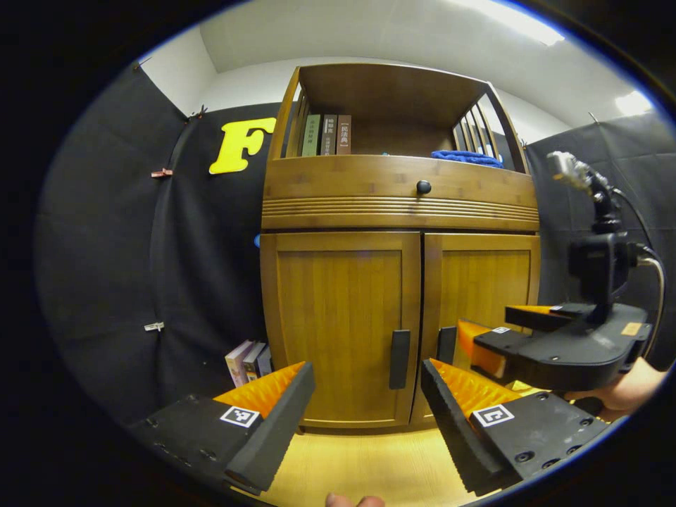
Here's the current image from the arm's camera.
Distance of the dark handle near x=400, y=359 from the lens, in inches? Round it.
about 13 inches

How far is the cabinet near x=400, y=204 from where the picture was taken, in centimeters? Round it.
about 37 centimeters

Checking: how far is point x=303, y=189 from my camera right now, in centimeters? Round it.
about 38 centimeters

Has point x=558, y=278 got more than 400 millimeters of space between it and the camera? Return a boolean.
true

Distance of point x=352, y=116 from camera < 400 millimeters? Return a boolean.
false

